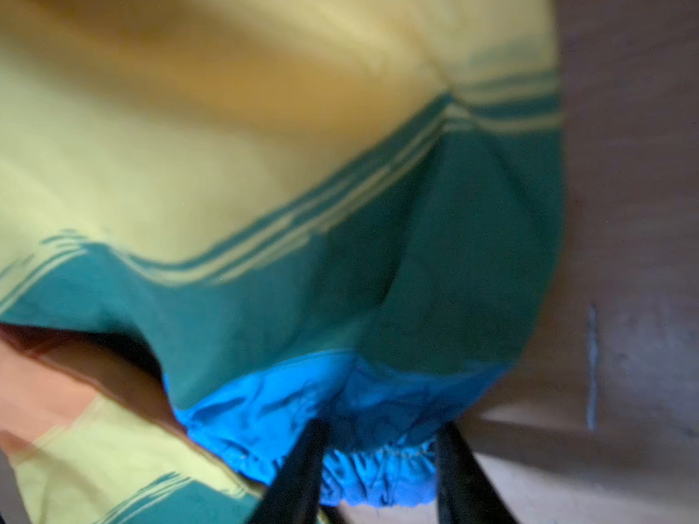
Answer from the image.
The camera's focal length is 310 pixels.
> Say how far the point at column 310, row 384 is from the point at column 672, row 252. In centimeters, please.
8.7 centimetres.
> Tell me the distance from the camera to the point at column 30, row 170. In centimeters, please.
7.3 centimetres.
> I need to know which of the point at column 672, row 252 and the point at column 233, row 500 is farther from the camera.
The point at column 233, row 500.
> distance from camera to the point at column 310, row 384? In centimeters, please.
8.7 centimetres.
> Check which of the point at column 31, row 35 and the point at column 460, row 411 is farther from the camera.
The point at column 460, row 411.
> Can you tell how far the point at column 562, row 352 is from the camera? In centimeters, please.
7.1 centimetres.
